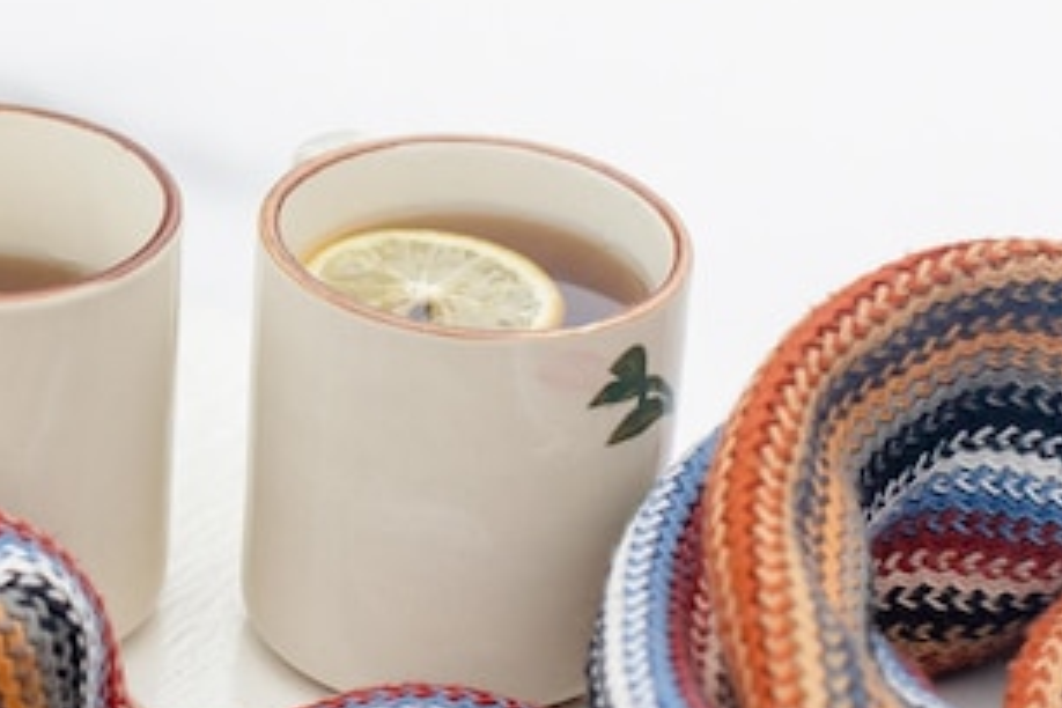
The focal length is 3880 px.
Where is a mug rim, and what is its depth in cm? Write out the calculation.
Location: (491, 144)
Edge pixels: (258, 220), (692, 251)
Size in the image = sqrt((692 - 258)^2 + (251 - 220)^2) = 435 px
True size: about 8.5 cm
Depth = focal length * true size / size in the image = 3880 * 8.5 / 435 = 75.8 cm
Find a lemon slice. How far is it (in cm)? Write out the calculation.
Location: (442, 279)
Edge pixels: (314, 255), (563, 303)
Size in the image = sqrt((563 - 314)^2 + (303 - 255)^2) = 254 px
True size: about 5.0 cm
Depth = focal length * true size / size in the image = 3880 * 5.0 / 254 = 76.4 cm
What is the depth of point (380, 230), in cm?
79.0
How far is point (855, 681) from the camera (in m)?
0.669
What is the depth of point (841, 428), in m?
0.723
